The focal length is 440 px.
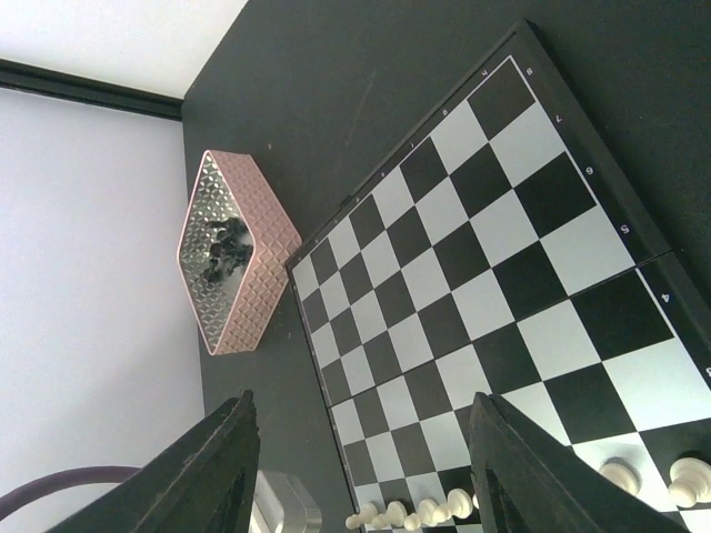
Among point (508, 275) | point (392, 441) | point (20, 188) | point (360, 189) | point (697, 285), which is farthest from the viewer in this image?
point (20, 188)

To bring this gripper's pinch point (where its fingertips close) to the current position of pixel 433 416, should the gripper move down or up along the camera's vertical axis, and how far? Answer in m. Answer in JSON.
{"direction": "down", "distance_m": 0.061}

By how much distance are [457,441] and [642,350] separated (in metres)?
0.119

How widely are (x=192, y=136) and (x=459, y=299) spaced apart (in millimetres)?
569

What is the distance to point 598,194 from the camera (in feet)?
0.646

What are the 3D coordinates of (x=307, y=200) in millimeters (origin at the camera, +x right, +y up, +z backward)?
(-42, 64, -415)

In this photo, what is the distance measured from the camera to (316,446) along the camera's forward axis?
407mm

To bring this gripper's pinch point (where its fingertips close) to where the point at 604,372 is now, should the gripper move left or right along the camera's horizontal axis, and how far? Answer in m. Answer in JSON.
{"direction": "right", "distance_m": 0.112}

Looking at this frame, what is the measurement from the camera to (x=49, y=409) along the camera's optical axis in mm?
589

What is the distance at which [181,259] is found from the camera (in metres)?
0.568

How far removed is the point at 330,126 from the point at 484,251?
205mm

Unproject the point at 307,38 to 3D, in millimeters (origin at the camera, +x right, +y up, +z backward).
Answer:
(-42, 221, -416)

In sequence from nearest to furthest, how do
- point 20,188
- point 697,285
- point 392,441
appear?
point 697,285
point 392,441
point 20,188

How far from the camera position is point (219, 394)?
1.967 feet

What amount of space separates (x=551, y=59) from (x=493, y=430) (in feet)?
0.718

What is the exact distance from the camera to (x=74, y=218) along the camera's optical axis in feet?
2.116

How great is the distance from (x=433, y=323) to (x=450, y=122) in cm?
12.4

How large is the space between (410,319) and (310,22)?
30.5cm

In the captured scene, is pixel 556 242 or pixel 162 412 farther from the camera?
pixel 162 412

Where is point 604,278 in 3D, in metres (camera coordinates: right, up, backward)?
(0.115, -0.005, -0.195)

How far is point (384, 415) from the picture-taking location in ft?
1.015

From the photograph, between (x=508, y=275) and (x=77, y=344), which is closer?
(x=508, y=275)

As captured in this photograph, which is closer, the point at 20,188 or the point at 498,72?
the point at 498,72

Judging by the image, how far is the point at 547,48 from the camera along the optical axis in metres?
0.229

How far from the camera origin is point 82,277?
0.638m

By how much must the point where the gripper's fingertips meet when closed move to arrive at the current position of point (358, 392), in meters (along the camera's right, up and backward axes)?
(0.003, -0.062, -0.238)

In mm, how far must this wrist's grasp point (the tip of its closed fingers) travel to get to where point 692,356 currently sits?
152
